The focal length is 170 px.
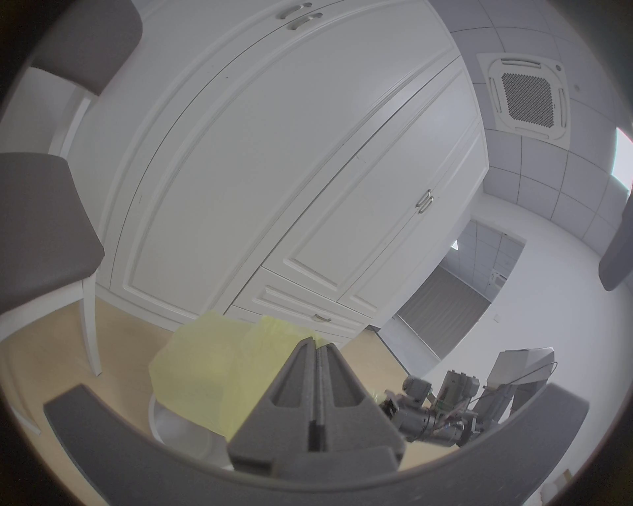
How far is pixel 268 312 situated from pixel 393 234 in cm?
59.7

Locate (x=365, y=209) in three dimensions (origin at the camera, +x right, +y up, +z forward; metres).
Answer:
(0.165, 0.153, 0.562)

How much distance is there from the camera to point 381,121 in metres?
0.421

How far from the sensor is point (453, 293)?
4.980 metres

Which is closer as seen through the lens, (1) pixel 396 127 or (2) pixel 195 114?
(2) pixel 195 114

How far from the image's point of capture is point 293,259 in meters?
0.549

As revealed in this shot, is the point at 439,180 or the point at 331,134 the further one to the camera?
the point at 439,180

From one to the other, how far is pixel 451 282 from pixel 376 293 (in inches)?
247.63

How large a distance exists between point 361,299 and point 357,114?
0.758 metres

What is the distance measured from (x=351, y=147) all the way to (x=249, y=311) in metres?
0.637

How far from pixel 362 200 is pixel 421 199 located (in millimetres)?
329

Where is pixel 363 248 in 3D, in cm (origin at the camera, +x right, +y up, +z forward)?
(18.2, 1.9, 65.3)

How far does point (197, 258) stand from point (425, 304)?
6734mm

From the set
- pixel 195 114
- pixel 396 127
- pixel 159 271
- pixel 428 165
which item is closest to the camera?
pixel 195 114

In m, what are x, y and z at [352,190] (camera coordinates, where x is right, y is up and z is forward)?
(0.110, 0.198, 0.507)

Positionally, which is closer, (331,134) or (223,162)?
(223,162)

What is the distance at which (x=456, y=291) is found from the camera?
16.207 feet

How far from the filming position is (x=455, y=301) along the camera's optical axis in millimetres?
4850

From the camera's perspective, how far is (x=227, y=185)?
14.45 inches

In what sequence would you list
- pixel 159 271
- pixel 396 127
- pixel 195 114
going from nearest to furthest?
pixel 195 114, pixel 159 271, pixel 396 127

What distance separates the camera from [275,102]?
1.020 feet

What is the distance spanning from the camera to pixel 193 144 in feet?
0.945

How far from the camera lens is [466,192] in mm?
777
